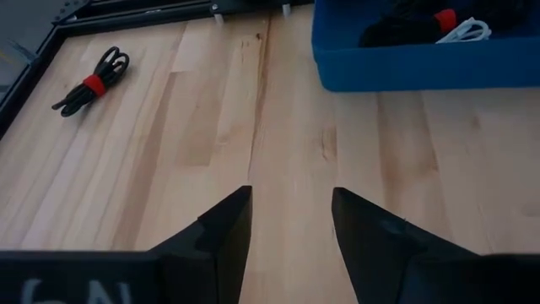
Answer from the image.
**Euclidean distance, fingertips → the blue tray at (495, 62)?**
0.264 meters.

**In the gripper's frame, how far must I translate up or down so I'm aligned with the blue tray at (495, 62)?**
Up by 0.050 meters.

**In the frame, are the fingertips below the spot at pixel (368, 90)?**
Yes.

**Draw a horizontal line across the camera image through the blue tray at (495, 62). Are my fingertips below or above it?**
Below.

